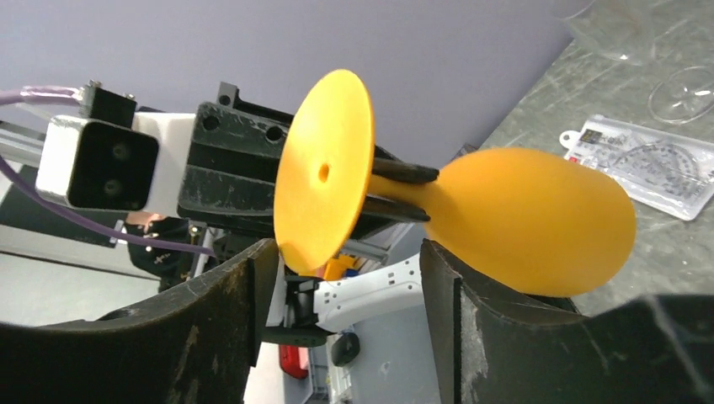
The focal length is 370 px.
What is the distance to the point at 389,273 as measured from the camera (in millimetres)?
480

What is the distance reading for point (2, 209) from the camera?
6.608ft

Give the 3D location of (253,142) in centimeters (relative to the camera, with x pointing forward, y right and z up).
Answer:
(18.1, -5.5, 2.9)

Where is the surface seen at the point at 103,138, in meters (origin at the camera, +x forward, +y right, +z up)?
(0.171, -0.124, 0.029)

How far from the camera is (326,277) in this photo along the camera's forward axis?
0.89m

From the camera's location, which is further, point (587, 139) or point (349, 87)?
point (587, 139)

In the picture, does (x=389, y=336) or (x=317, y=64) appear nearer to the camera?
(x=317, y=64)

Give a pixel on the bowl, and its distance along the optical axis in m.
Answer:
(530,219), 0.161 m

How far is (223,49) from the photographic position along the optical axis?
0.54m

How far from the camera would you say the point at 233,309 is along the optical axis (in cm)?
9.4

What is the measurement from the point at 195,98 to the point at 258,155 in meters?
0.49

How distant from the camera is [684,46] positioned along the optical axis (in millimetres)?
425

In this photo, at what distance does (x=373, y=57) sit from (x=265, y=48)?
0.538 ft

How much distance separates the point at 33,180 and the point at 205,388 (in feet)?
3.05

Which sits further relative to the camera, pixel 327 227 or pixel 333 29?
pixel 333 29

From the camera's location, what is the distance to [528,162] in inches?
6.70

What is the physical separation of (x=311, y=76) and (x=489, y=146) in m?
0.33

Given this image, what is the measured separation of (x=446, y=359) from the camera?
9.7 cm
